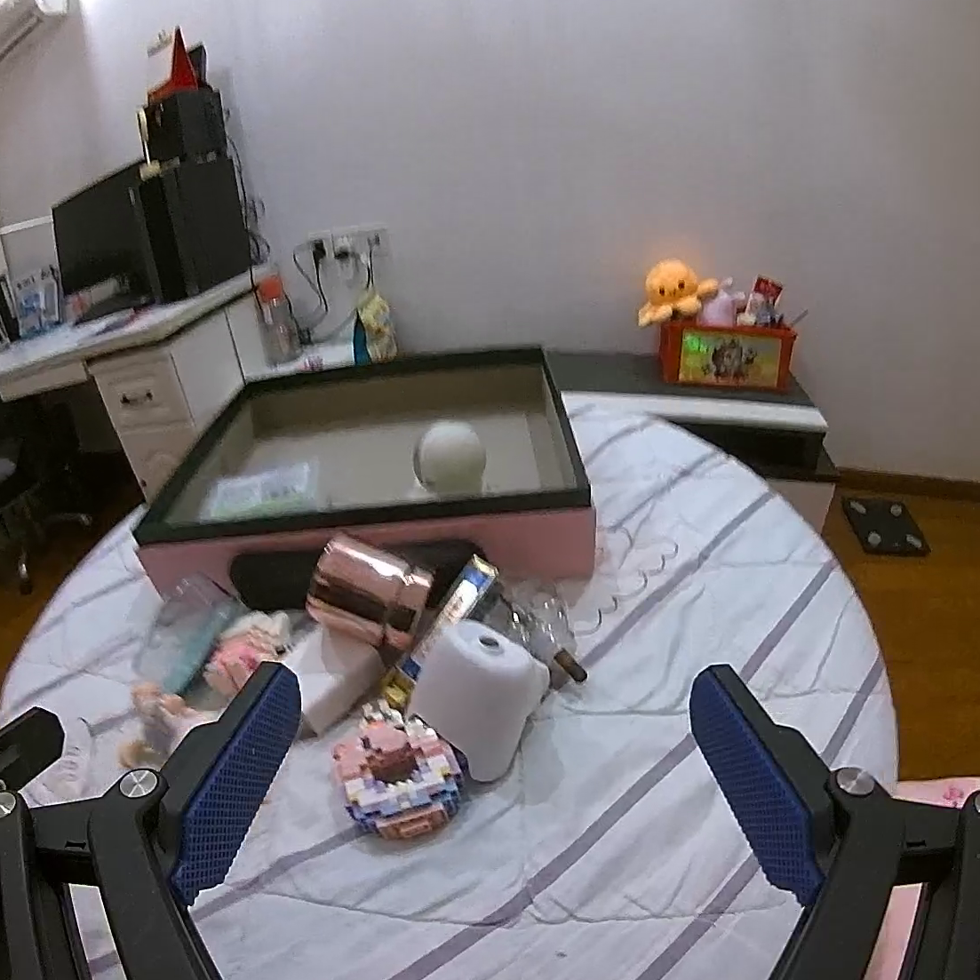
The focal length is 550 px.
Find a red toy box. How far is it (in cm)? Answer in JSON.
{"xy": [729, 356], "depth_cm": 117.4}
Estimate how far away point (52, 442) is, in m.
1.457
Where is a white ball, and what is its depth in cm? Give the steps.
Pixel: (450, 454)
Endpoints: (413, 458), (486, 458)
Size in pixels = 486 - 413 = 73 px
True size ≈ 4.2 cm
Distance = focal length · true size / size in pixels = 550 · 4.2 / 73 = 31.6 cm
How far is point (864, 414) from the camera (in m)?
1.365
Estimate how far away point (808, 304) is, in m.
1.225
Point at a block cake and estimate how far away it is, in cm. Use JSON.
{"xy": [401, 774], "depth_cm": 20.4}
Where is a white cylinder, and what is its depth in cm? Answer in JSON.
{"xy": [481, 689], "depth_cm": 20.7}
